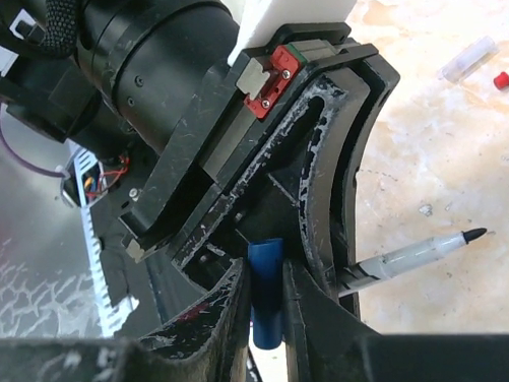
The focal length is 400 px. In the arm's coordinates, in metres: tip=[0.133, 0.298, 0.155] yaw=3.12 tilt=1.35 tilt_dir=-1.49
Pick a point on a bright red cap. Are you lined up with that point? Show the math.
Bright red cap: at (500, 81)
Going straight down, the gripper lands at: (363, 327)
Error right in the picture ≈ 0.119 m
Error up in the picture ≈ 0.160 m
Picture right, in the arm's axes = (cos(yaw), sin(yaw)) = (cos(3.12), sin(3.12)) = (-1.000, 0.022)
Picture up, in the arm's axes = (-sin(yaw), cos(yaw)) = (-0.022, -1.000)
Move = error right * picture right + error up * picture up = 0.119 * (-1.000, 0.022) + 0.160 * (-0.022, -1.000) = (-0.123, -0.157) m
Goal = tip + move = (0.133, 0.298) + (-0.123, -0.157) = (0.010, 0.141) m
Distance to move = sqrt((-0.123)^2 + (-0.157)^2) = 0.199 m
Lined up (within 0.02 m)? 0.199 >= 0.02, so no
